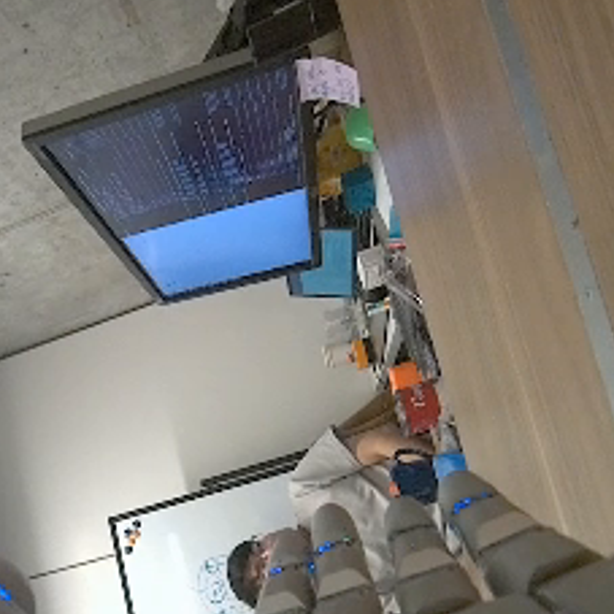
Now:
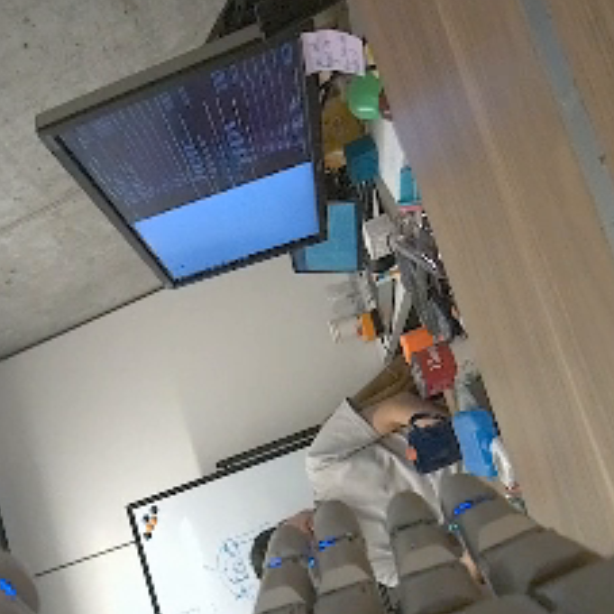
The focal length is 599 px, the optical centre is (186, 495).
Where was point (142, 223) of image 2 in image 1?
[131, 238]
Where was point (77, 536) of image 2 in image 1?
[57, 546]
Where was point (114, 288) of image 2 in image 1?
[111, 297]
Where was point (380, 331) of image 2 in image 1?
[372, 359]
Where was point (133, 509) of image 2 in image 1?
[115, 522]
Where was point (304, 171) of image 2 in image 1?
[297, 197]
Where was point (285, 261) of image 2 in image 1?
[280, 283]
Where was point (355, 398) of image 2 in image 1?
[341, 427]
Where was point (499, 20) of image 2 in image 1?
[478, 64]
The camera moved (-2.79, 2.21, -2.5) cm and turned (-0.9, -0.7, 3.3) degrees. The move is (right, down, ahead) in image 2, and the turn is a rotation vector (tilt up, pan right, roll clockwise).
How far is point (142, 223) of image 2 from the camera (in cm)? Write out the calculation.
In image 1: (131, 238)
Lens distortion: small, but non-square pixels can throw off triangulation
Depth by eye ≈ 108.3 cm
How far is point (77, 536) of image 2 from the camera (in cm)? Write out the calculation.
In image 1: (57, 546)
Lens distortion: small
With the camera's turn undone = (57, 546) rotated by (0.9, 0.7, -3.3) degrees = (68, 544)
Shift in x = 68 − 77 = -9 px, too small to triangulate
Depth by eye ≈ 252.9 cm
